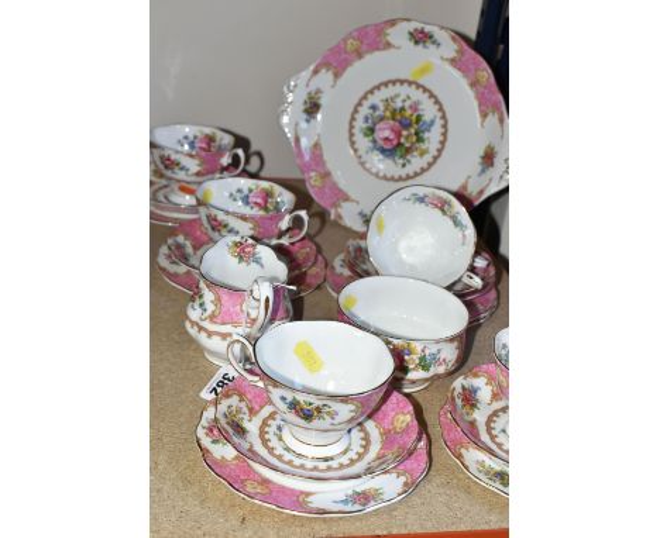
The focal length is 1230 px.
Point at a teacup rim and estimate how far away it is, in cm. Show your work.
Position in the image: (315, 393)
Opposite edges: (253, 349), (395, 372)
Size in the image = sqrt((395 - 253)^2 + (372 - 349)^2) = 144 px
True size ≈ 9.8 cm
Depth = focal length * true size / size in the image = 1230 * 9.8 / 144 = 83.7 cm
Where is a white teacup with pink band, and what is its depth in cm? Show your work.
Position in the image: (316, 379)
Opposite edges: (227, 344), (377, 403)
Size in the image = sqrt((377 - 227)^2 + (403 - 344)^2) = 161 px
True size ≈ 11.5 cm
Depth = focal length * true size / size in the image = 1230 * 11.5 / 161 = 87.9 cm
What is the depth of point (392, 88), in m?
1.211
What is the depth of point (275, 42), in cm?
128.8
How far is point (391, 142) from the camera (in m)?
1.223
